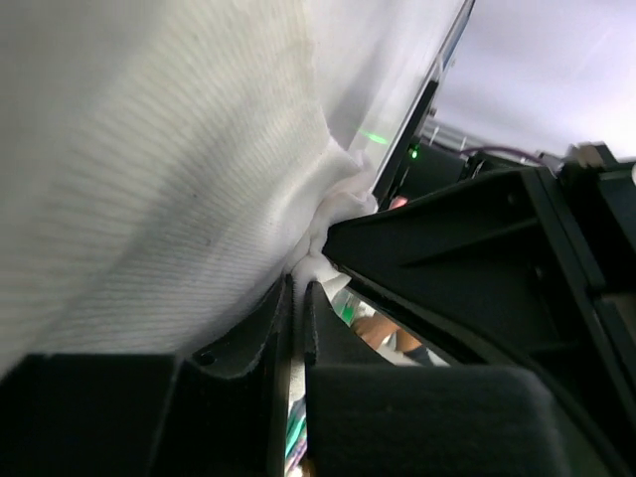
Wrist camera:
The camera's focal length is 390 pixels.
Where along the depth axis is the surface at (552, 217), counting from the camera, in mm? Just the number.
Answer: 122
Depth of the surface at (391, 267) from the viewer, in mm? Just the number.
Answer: 142
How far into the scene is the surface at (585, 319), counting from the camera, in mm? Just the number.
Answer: 103
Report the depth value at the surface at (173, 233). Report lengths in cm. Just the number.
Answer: 7.2
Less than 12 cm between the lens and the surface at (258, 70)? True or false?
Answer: true
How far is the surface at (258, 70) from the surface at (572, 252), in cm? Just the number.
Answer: 10.3
